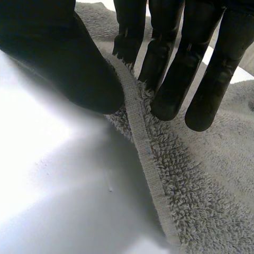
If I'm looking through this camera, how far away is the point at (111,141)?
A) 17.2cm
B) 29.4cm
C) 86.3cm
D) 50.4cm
A) 17.2cm

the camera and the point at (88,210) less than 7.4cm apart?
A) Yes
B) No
B) No

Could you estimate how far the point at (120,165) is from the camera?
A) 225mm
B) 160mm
B) 160mm

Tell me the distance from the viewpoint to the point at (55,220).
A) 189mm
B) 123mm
B) 123mm

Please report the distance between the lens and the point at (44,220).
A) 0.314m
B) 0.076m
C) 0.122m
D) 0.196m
C) 0.122m

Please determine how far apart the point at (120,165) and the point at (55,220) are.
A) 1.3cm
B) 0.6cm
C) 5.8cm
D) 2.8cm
C) 5.8cm

